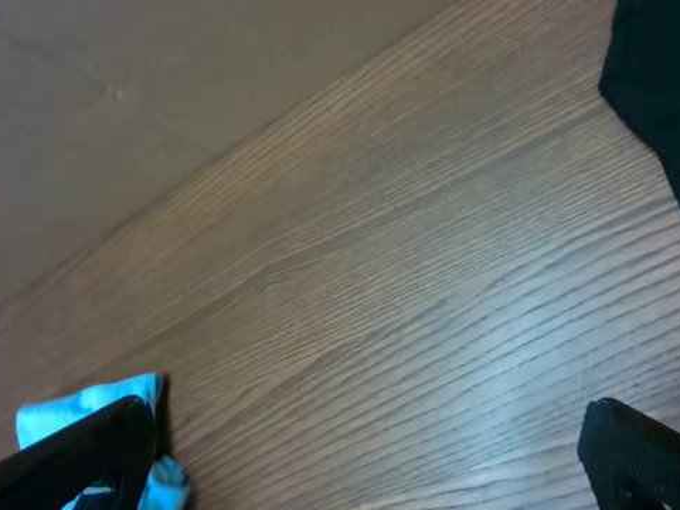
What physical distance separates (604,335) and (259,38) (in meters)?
0.360

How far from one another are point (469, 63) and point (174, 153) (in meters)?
0.312

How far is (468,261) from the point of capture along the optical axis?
14.00 inches

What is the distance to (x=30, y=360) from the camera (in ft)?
1.941

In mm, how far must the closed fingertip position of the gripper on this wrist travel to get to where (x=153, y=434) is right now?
45

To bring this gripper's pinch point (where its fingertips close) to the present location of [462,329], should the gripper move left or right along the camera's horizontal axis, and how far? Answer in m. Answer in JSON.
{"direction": "right", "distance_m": 0.088}

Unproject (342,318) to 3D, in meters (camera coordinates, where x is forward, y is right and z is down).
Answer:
(0.397, 0.003, 0.054)

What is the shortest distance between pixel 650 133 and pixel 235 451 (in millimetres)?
417

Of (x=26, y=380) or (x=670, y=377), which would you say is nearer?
(x=670, y=377)

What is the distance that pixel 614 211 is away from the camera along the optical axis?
1.028ft

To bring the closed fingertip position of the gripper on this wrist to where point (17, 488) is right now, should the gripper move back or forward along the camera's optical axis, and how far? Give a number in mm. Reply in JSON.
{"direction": "back", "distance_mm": 32}

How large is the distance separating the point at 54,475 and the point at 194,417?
1.339 feet

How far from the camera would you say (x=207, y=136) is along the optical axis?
490 millimetres

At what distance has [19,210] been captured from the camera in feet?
1.643

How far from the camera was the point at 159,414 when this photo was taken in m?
0.469

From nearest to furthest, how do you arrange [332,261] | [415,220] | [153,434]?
1. [153,434]
2. [415,220]
3. [332,261]

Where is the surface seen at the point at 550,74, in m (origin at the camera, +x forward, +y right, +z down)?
(0.362, 0.171, -0.147)

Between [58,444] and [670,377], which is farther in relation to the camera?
[670,377]

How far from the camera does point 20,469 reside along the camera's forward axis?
0.213ft

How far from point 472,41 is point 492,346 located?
0.270m

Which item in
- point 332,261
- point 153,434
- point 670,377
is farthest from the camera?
point 332,261

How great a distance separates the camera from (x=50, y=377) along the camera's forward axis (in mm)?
565

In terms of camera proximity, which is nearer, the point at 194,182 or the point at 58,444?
the point at 58,444

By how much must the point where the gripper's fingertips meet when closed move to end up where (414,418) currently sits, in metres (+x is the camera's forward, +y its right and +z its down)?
(0.251, 0.051, 0.089)

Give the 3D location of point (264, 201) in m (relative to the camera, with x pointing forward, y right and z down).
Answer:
(0.474, -0.076, -0.054)

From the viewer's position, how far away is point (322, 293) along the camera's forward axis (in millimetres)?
413

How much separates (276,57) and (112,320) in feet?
1.132
